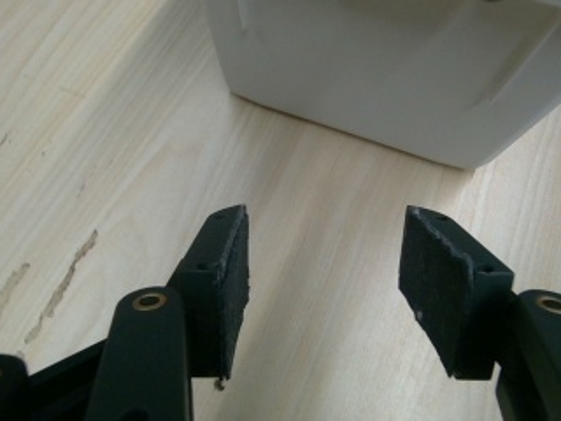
### Checking: how far is point <253, 151> from the box wall at <377, 71>? Answer in a sentence.
In the real scene, point <253, 151> and the box wall at <377, 71> are separated by 8.8 centimetres, point to point.

### Measure point <419, 109> to point <339, 148>, straight line. Tell me briefly.
As the crow flies, point <419, 109> to point <339, 148> is 5.9 centimetres.

### How far back is point <253, 151> relative to the box wall at <377, 71>, as seen by the camera? Answer in a sentence.
From the camera, point <253, 151> is more distant than the box wall at <377, 71> by 6.3 centimetres.

